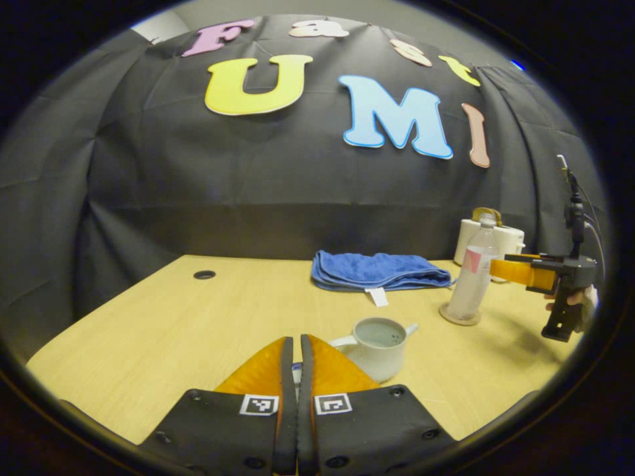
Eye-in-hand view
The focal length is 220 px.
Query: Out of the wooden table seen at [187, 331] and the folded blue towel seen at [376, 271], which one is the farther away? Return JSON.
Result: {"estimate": "folded blue towel"}
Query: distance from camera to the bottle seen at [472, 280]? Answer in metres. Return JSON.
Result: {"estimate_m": 0.284}
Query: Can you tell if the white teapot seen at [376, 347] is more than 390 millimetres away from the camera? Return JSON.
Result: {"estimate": false}
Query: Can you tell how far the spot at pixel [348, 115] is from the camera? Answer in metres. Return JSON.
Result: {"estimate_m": 0.543}
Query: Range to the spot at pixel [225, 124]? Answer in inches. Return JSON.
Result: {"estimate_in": 19.1}
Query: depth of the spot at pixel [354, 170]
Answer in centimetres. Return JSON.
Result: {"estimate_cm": 58.5}
